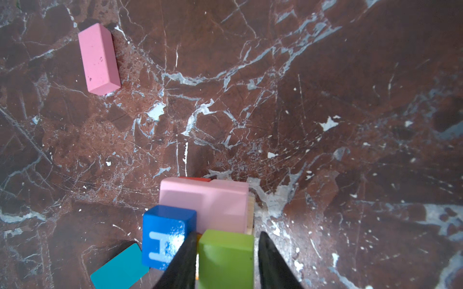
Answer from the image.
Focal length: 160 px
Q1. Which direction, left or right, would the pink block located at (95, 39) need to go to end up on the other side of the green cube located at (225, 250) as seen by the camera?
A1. Right

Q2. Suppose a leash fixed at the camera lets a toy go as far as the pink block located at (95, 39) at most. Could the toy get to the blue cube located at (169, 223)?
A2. Yes

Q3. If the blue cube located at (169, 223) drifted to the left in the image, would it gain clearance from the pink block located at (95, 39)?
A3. No

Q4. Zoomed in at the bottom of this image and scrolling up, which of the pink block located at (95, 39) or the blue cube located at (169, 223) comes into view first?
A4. The blue cube

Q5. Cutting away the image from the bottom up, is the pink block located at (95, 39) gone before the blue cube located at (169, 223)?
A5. No

